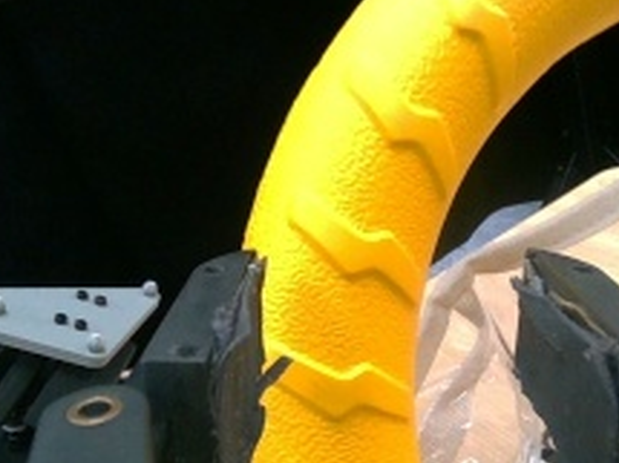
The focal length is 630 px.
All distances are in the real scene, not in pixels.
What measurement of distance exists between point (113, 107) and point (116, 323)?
96.9cm

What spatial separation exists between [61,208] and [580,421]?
3.801ft

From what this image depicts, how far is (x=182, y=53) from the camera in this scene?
115.2cm

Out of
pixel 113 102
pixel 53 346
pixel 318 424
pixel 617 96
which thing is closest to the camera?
pixel 318 424

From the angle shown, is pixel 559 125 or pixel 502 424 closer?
pixel 502 424

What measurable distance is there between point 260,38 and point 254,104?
0.400 ft

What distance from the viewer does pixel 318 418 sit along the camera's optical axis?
10.1cm

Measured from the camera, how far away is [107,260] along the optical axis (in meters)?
1.190

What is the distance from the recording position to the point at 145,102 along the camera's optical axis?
114.8cm

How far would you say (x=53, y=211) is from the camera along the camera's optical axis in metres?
1.129

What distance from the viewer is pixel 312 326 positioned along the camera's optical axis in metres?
0.101

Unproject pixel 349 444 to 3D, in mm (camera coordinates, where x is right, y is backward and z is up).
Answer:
(7, -101, -35)

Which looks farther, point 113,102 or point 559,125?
point 559,125

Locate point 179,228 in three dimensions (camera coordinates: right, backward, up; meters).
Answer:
(-0.250, -1.233, 0.004)

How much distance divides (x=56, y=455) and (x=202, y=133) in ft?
3.859

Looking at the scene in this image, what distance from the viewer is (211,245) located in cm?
126.6

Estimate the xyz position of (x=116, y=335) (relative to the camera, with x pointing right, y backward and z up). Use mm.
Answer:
(-70, -230, -38)

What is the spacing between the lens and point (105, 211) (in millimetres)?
1169

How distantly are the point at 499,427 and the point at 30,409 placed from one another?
25.9 centimetres

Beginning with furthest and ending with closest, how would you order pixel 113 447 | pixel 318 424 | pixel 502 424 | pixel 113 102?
1. pixel 113 102
2. pixel 502 424
3. pixel 318 424
4. pixel 113 447

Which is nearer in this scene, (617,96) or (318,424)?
(318,424)

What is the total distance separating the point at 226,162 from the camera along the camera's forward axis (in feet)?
4.057
